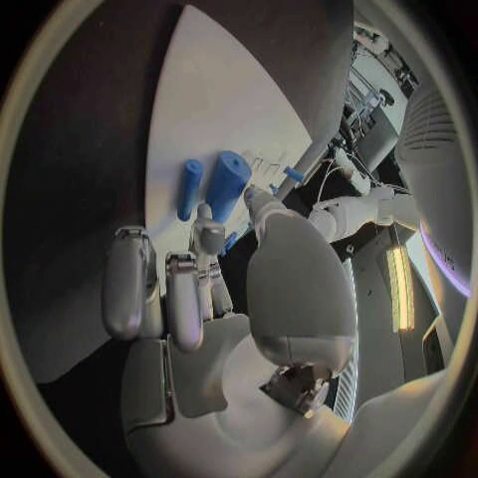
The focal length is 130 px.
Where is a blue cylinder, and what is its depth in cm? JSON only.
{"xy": [231, 174], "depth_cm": 10.5}
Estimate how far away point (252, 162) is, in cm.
14.2
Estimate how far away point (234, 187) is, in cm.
11.3
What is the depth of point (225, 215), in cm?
14.0
